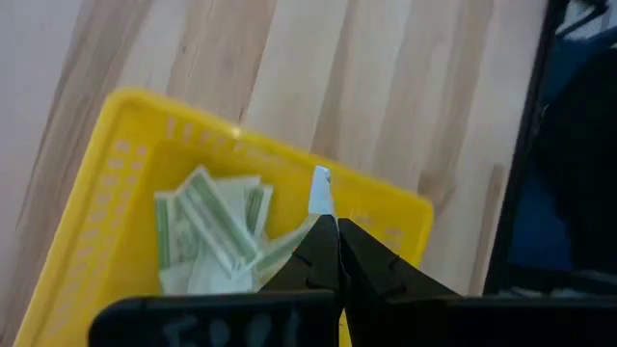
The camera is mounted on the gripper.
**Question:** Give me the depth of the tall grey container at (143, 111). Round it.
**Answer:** No tall grey container in view, so I can't say.

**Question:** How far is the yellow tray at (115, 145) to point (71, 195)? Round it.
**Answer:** 2 cm

